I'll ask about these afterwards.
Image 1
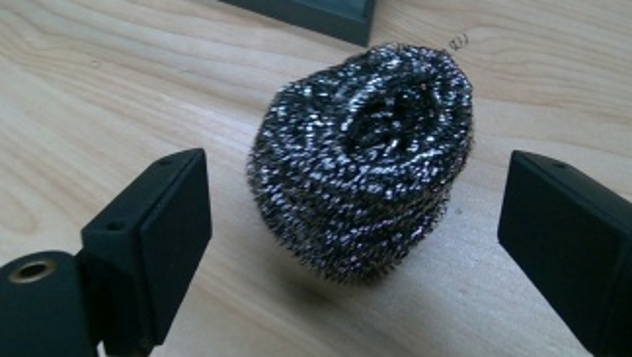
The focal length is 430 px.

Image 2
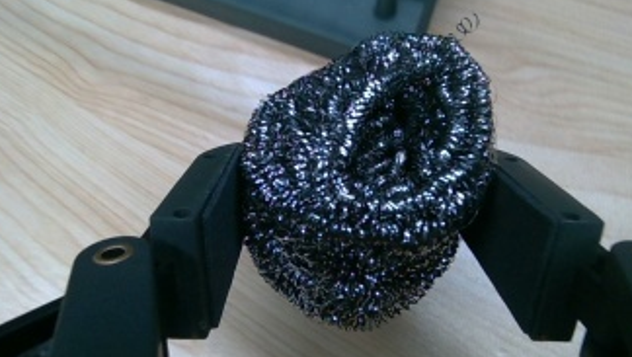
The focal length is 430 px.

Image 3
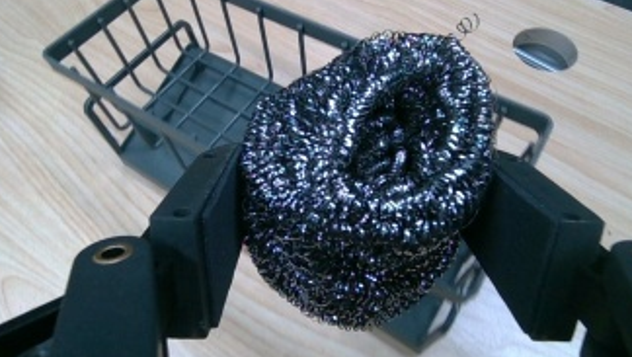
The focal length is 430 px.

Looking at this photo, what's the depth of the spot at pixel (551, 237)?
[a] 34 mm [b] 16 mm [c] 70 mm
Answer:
c
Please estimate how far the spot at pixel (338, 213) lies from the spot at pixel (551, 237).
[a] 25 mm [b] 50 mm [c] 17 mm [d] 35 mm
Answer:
d
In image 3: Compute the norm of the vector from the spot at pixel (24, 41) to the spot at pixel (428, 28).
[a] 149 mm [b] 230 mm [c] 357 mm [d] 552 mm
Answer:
c
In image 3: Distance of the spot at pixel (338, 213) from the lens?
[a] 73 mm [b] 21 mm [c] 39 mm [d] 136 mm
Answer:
a
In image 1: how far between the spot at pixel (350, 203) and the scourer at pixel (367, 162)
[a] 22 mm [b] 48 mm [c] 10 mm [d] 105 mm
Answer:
c
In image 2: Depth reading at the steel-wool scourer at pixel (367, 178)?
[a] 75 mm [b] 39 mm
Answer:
a
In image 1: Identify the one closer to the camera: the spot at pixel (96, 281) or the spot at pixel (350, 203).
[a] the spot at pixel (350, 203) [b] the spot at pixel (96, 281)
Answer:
b
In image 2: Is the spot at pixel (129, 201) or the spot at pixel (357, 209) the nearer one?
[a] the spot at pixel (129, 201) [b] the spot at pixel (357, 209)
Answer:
b
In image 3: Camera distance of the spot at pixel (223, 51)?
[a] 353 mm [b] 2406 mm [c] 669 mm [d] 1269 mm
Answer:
a
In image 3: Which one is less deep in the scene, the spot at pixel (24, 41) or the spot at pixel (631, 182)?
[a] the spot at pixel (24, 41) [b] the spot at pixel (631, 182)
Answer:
b
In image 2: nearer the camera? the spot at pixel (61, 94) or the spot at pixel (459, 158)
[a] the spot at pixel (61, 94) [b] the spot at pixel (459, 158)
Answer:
b
